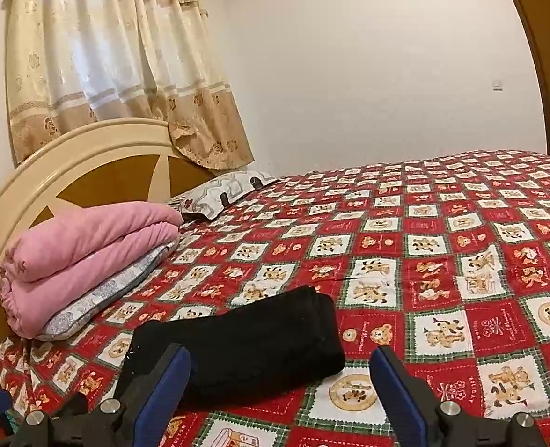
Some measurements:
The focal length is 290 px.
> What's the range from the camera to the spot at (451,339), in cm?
About 26.7 cm from the camera.
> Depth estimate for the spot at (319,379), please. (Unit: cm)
Approximately 26.4 cm.
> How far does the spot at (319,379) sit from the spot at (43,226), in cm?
Estimated: 67.6 cm.
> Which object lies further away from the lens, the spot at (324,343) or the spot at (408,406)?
I'd go with the spot at (324,343).
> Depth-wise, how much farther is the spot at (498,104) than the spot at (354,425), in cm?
Roughly 139.5 cm farther from the camera.
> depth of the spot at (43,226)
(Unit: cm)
Roughly 52.5 cm.
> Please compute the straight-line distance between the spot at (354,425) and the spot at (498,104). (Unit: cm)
That's roughly 245.3 cm.
